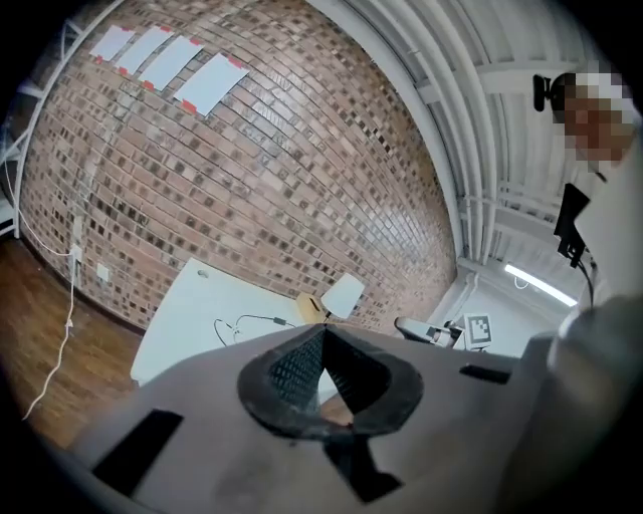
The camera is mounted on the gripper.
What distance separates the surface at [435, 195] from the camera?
Roughly 1273 millimeters
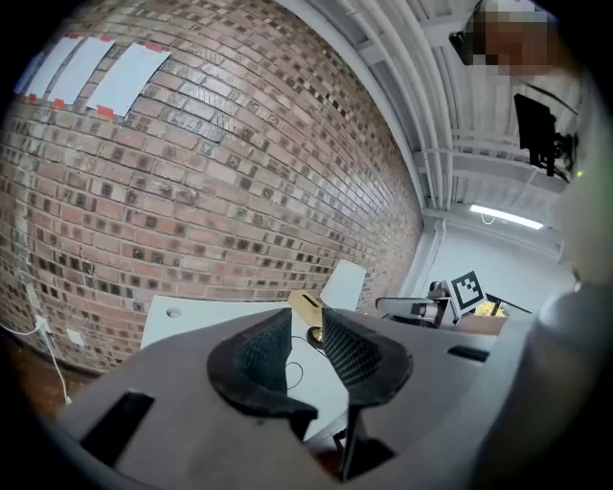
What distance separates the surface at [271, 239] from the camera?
Roughly 663 millimeters
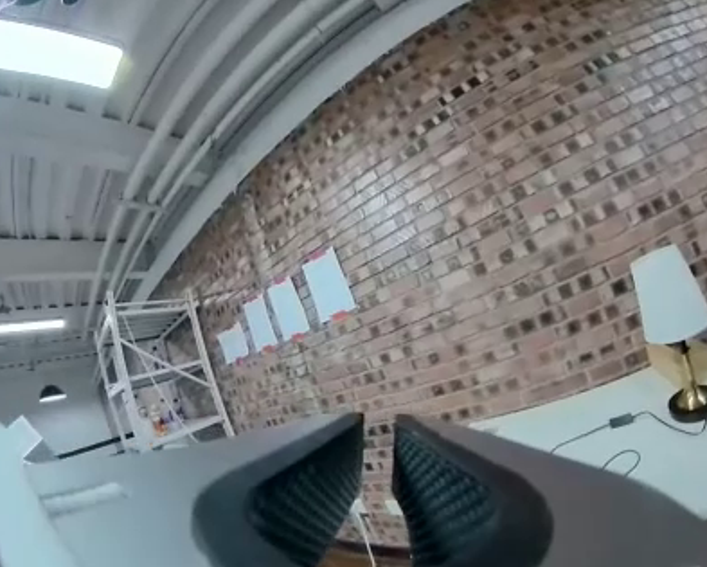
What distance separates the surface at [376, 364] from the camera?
Roughly 1109 millimeters
